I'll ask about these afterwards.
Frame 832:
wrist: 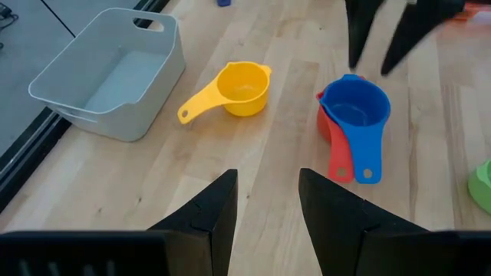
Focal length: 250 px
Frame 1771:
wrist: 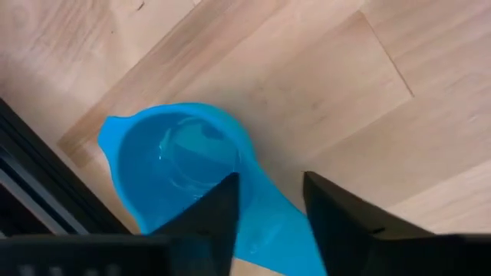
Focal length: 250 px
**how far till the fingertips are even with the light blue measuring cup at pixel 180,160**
2.5 cm.

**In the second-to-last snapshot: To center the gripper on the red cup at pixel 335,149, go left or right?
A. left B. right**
B

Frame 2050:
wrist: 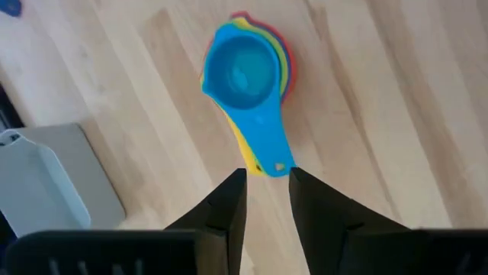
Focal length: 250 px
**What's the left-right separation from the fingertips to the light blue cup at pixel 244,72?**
1.2 cm to the left.

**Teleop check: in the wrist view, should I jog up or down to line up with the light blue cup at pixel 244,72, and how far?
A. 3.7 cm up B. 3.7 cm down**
A

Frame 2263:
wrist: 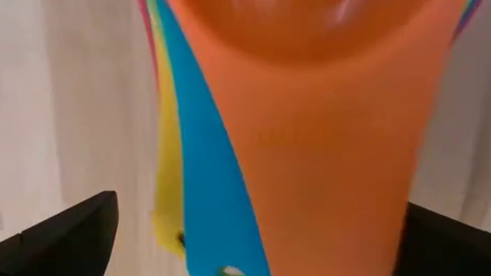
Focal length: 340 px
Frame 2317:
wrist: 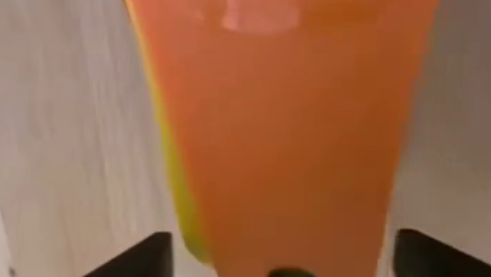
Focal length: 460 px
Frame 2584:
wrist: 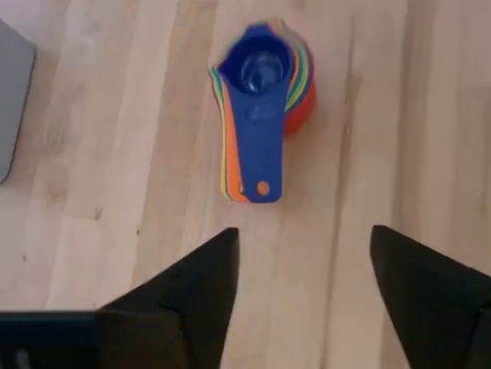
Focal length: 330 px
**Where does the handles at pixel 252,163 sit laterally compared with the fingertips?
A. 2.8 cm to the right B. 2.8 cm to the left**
B

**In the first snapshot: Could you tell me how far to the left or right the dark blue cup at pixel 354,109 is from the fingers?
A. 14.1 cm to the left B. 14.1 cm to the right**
B

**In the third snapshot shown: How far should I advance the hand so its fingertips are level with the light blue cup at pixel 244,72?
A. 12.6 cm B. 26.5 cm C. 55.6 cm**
A

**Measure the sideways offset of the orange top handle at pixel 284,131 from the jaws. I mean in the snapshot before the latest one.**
0.4 cm to the left.

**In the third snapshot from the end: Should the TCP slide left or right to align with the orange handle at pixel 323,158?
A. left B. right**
B

